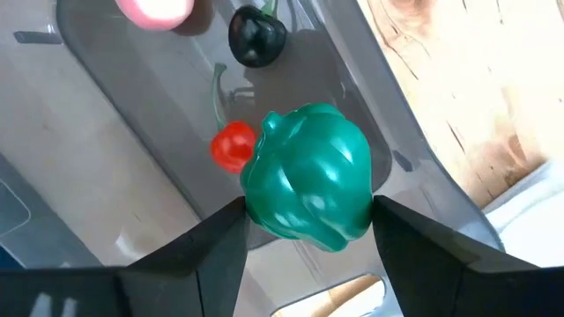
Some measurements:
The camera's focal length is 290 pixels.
In top-left-origin pixel coordinates, is the y of the dark fruit at (x=256, y=37) minus the y of the green toy pepper at (x=307, y=172) positive or negative?
=> negative
Scanning the photo bottom row first and moving up, which gets encountered later, the dark fruit at (x=256, y=37) or the green toy pepper at (x=307, y=172)?
=> the dark fruit
If the camera's view of one object were obstructed by the other after lining them up, which would be doing the obstructing, the green toy pepper at (x=307, y=172) or the red cherry at (x=231, y=144)?
=> the green toy pepper
